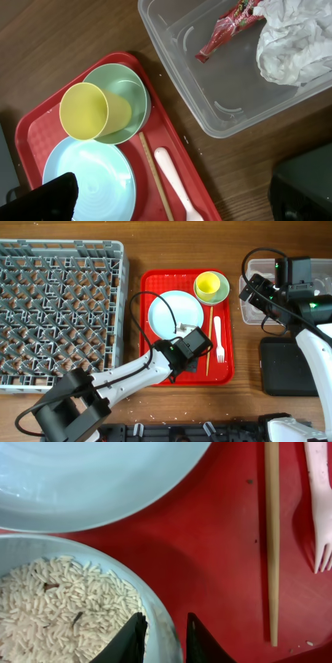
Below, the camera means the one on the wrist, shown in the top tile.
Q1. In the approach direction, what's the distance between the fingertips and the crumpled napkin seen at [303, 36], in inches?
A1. 7.7 inches.

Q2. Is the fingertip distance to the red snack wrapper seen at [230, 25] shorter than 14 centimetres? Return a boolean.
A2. False

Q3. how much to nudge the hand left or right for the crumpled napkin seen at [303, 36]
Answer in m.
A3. 0.164 metres to the right.

